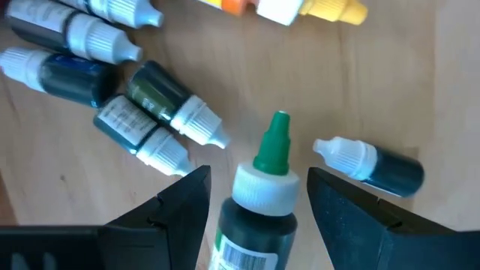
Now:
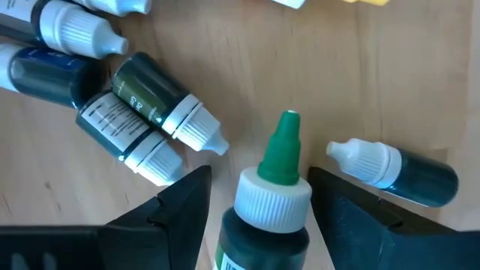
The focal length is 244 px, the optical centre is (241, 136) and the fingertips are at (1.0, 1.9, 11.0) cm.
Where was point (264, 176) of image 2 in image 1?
[259, 167]
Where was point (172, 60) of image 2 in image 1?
[180, 66]
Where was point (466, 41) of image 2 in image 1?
[432, 55]
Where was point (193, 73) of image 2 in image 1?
[198, 78]
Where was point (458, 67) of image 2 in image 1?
[426, 76]
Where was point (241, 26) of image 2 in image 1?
[240, 39]
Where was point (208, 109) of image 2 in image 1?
[211, 108]
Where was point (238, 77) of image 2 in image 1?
[237, 82]
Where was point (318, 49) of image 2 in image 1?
[306, 59]
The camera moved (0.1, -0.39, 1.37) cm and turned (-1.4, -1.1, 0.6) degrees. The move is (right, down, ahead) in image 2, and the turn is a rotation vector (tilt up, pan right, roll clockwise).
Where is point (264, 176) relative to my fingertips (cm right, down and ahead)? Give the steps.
Same point in image 1: (259, 167)
Lens distortion: small
Corrected for the turn = (259, 167) rotated by (1.4, 1.1, -0.6) degrees = (264, 161)
Parallax in y = 161 - 176 = -15 px
Pixels from centre = 161 - 136 = 25 px
Depth = (focal length * move down - pixels from centre * move ahead) / parallax = (244 * (-0.39) - 25 * 1.37) / (-15) = (-95.16 - 34.25) / (-15) = -129.41 / (-15) = 8.6 cm
Right of the camera = (x - centre x) * depth / focal length = (264 - 241) * 8.6 / 244 = 0.8 cm
Down from the camera = (y - centre y) * depth / focal length = (176 - 136) * 8.6 / 244 = 1.4 cm
Offset = (right, down, depth) - fingertips = (0.8, 1.4, 8.6) - (1.0, 1.9, 11.0) = (-0.2, -0.5, -2.4) cm
If I closed now, would that point be between the fingertips? maybe
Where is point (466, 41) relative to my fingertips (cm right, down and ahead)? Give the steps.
Same point in image 1: (432, 55)
Lens distortion: small
Corrected for the turn = (432, 55) rotated by (1.4, 1.1, -0.6) degrees = (440, 45)
Parallax in x = 440 - 466 = -26 px
Pixels from centre = 440 - 241 = 199 px
Depth = (focal length * move right - pixels from centre * move ahead) / parallax = (244 * 0.1 - 199 * 1.37) / (-26) = (24.4 - 272.63) / (-26) = -248.23 / (-26) = 9.5 cm
Right of the camera ≈ 8.9 cm
Down from the camera ≈ -3.8 cm
Offset = (right, down, depth) - fingertips = (8.9, -3.8, 9.5) - (1.0, 1.9, 11.0) = (7.9, -5.7, -1.5) cm
If I closed now, would that point be between the fingertips? no
